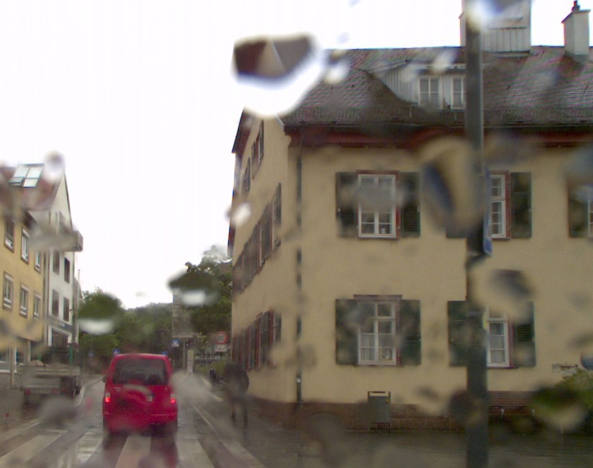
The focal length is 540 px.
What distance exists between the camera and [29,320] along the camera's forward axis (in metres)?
30.6

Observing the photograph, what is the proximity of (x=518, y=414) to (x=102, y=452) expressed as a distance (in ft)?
30.7

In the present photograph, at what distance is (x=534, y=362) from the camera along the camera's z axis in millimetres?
14348

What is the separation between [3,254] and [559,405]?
24.6 meters

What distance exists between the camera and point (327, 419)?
42.3 feet

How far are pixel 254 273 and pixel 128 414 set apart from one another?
8332 mm

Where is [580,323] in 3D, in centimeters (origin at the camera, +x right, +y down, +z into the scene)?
(641, 227, 1489)

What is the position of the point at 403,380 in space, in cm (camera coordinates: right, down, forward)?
(240, 343, 1345)

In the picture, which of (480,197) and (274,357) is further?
(274,357)

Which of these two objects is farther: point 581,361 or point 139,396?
point 581,361

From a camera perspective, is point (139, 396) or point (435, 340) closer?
point (139, 396)

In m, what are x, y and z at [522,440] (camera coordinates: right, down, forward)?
(5.09, 4.81, 13.70)

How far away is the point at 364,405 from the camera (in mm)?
12935

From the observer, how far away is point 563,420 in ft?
45.3

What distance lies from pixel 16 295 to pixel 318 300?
21.8 metres

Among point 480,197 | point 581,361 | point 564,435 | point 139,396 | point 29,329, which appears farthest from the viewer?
point 29,329

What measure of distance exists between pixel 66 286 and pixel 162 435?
33.2 meters

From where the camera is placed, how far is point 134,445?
30.9 ft

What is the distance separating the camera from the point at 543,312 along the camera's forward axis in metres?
14.8

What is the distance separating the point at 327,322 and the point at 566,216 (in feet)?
20.3

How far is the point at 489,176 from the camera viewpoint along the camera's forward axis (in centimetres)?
435

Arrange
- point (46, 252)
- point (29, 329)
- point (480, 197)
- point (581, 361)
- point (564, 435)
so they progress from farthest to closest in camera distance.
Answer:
point (46, 252) → point (29, 329) → point (581, 361) → point (564, 435) → point (480, 197)

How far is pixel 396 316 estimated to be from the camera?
46.1 ft
